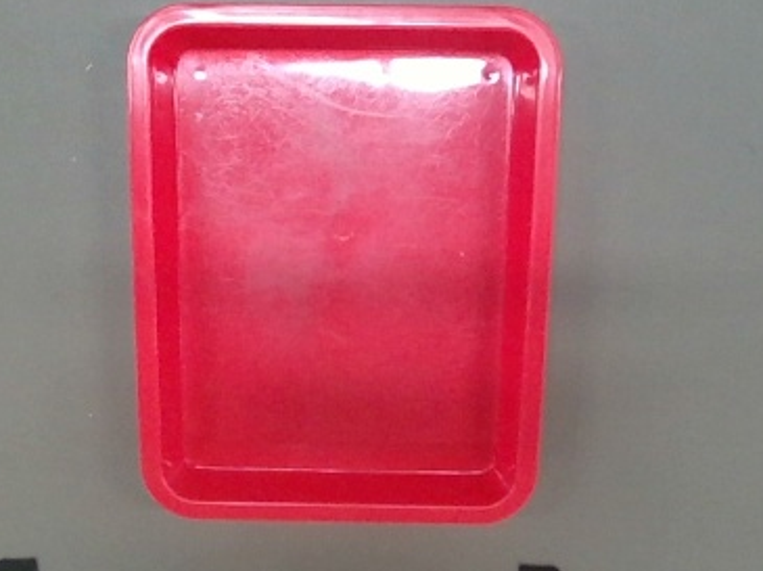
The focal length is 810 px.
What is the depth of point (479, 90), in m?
0.513
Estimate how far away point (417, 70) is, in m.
0.512
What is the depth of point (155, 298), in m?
0.518
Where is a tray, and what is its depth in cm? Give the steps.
Pixel: (345, 164)
Edge pixels: (339, 518), (344, 6)
Apparent span = √((344 − 339)² + (518 − 6)²) = 512 px
Real span ≈ 32.7 cm
Distance from the camera = focal length × real span / apparent span = 810 × 32.7 / 512 = 51.7 cm
